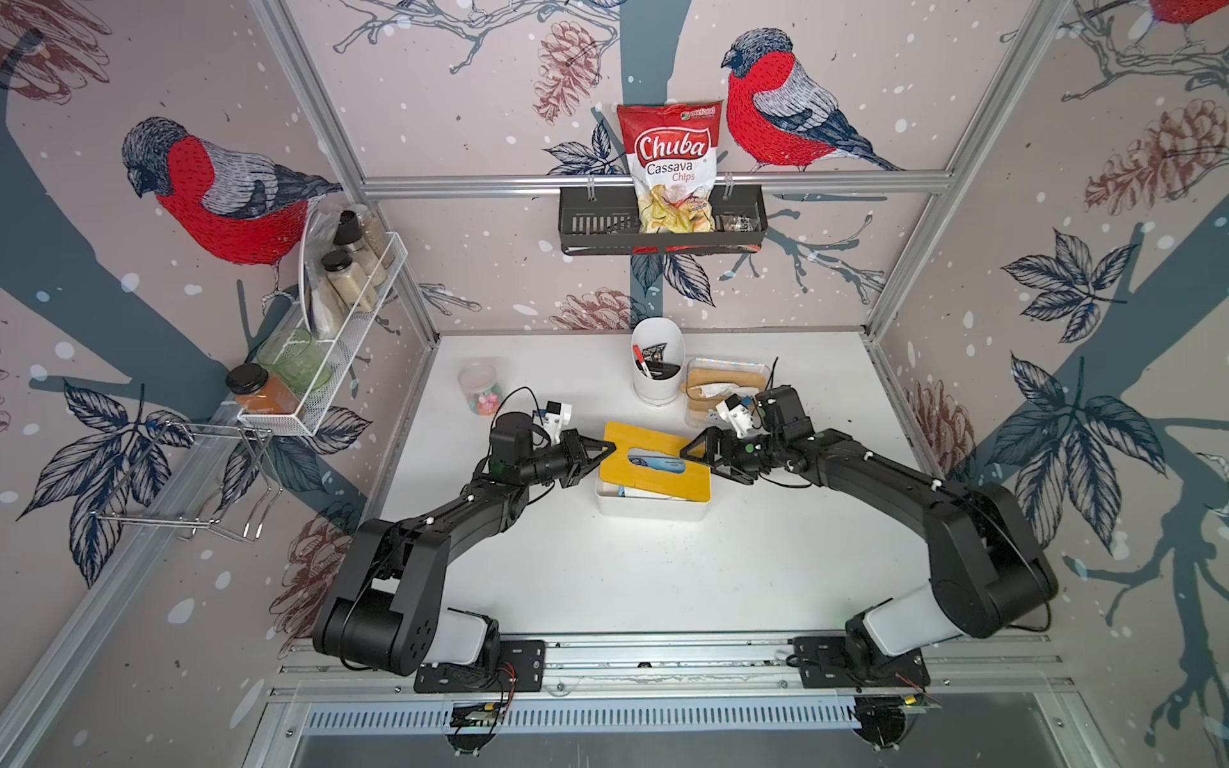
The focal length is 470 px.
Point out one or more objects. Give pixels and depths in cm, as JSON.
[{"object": "white pen holder cup", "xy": [657, 344], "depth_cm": 105.3}]
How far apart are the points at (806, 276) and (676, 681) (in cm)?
93.6
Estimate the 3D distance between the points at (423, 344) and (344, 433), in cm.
39.1
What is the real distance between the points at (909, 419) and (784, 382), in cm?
30.8
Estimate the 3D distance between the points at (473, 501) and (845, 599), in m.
0.664
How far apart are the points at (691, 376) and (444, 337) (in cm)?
67.6
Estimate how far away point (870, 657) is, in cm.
66.2
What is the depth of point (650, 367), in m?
1.040
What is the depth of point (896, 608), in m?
0.588
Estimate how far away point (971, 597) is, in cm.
44.5
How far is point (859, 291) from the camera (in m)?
1.224
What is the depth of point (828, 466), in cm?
62.6
